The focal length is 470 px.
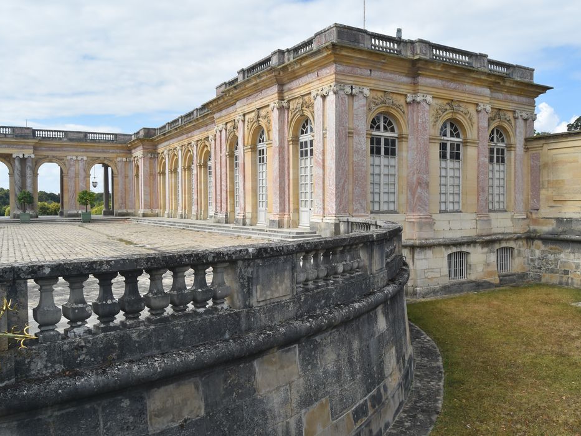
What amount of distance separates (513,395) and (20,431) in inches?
269

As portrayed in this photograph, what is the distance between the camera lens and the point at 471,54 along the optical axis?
54.1 ft

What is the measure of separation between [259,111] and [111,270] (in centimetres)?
1527

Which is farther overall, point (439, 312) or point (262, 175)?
point (262, 175)

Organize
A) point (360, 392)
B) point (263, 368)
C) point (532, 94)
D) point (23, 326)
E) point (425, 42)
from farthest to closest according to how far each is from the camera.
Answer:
point (532, 94), point (425, 42), point (360, 392), point (263, 368), point (23, 326)

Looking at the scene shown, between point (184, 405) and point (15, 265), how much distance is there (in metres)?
1.57

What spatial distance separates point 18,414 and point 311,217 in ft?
42.4

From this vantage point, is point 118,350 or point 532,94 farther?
point 532,94

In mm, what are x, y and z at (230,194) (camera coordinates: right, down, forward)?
(-2732, -1099, 21574)

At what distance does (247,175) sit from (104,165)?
25762 millimetres

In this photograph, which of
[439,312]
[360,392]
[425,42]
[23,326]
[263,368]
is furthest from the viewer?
[425,42]

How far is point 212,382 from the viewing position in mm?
3769

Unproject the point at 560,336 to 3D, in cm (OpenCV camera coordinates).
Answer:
(598, 263, 1026)

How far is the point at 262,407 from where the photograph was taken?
413 centimetres

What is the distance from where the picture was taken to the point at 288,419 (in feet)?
14.3

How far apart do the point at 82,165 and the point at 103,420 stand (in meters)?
36.5

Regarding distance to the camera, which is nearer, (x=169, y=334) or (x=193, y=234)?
(x=169, y=334)

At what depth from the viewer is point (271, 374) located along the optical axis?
4248 millimetres

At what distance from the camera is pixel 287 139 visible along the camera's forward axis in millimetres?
16601

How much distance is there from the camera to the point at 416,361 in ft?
28.5

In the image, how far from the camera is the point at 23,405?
2861 mm

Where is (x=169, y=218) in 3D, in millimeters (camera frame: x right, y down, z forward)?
(-8005, 19, 31192)

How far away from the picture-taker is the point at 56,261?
10.5 feet
